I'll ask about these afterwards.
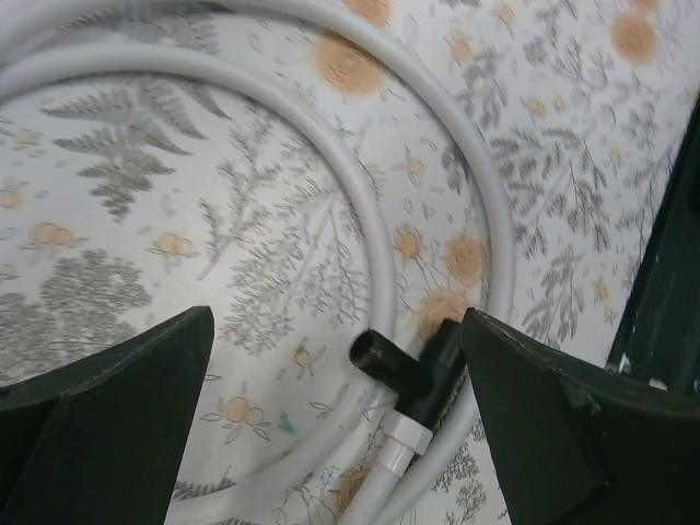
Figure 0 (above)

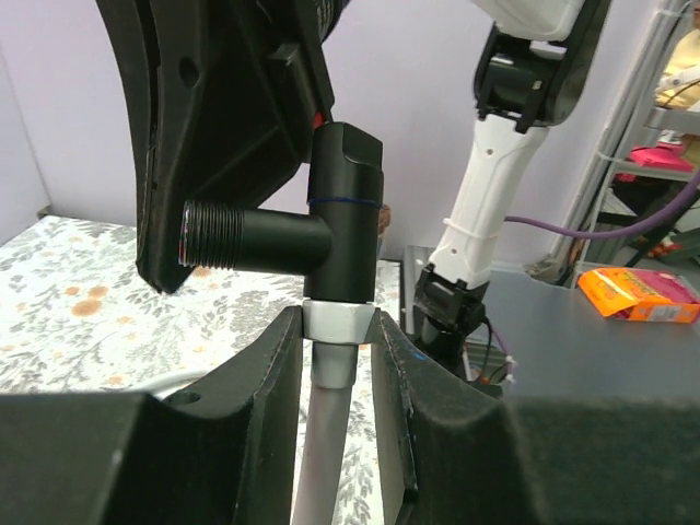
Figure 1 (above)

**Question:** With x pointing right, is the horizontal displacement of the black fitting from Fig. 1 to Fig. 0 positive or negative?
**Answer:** Positive.

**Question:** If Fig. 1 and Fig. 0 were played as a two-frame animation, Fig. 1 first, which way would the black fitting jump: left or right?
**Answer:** Right.

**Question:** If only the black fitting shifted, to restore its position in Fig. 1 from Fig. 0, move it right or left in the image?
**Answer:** Left.

